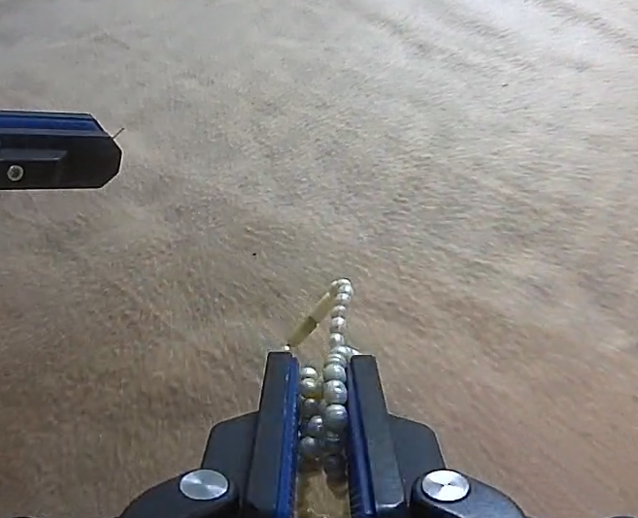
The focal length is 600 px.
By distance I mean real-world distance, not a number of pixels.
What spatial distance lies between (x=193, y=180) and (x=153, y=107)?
0.07 meters

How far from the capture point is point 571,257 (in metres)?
0.21

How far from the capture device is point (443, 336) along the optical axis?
0.20m

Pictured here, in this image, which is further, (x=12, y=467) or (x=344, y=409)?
(x=12, y=467)

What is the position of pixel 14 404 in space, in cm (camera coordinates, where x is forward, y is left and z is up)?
(20.1, 11.4, -5.7)

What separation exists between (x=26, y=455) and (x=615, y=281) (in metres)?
0.22

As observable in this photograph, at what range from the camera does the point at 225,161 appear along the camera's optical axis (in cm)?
26.8

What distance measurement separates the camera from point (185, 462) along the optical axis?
183mm

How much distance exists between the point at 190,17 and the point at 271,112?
12.3 cm

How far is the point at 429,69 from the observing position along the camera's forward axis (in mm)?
297

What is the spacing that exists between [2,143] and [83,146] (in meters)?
0.03

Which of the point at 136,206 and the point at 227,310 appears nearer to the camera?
the point at 227,310

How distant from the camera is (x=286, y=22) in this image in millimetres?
338

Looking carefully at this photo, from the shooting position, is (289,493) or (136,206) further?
(136,206)

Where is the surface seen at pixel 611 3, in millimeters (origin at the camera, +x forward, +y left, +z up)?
(324, -188, 160)

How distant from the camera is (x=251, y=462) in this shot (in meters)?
0.09

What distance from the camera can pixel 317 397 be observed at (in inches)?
4.53
